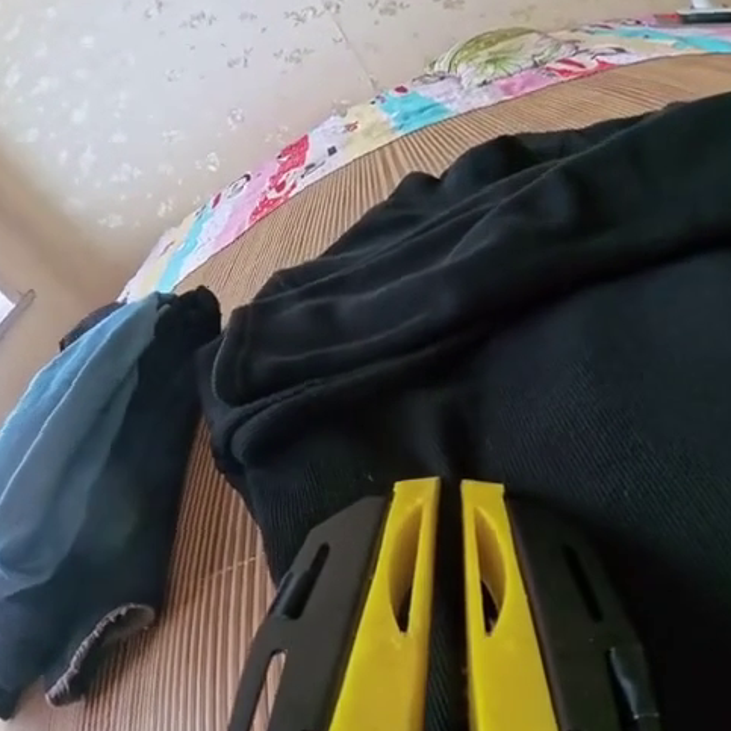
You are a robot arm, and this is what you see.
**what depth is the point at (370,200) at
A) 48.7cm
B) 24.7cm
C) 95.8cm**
A

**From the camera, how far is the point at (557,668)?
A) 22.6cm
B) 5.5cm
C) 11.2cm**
B

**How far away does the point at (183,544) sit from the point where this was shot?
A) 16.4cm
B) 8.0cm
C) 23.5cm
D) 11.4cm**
C

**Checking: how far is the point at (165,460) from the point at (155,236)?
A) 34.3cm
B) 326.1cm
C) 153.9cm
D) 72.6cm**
C

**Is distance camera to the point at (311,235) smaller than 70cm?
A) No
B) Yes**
B

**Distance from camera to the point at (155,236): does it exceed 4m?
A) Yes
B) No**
B

